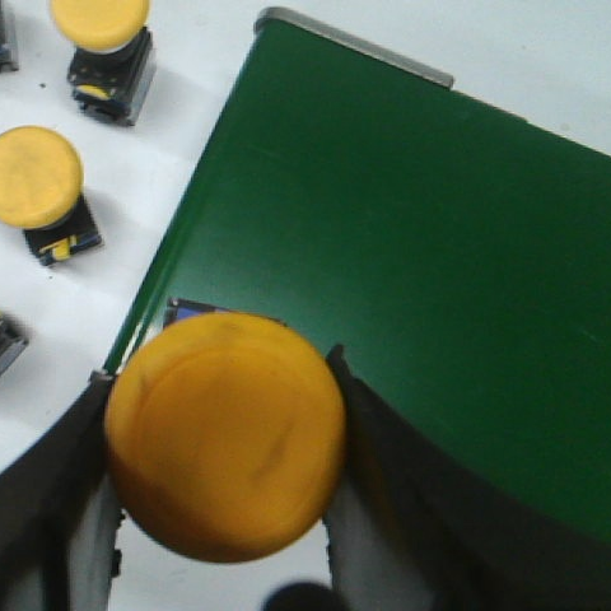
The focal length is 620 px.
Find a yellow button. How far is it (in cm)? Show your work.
Location: (28, 171)
Opposite edges: (29, 126), (29, 228)
Apparent size = 228 − 126 = 102 px
Actual size ≈ 3.8 cm
Distance = focal length × actual size ÷ apparent size = 620 × 3.8 ÷ 102 = 23.1 cm
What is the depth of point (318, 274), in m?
0.230
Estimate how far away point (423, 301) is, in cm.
23.0
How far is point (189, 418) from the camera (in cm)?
9.9
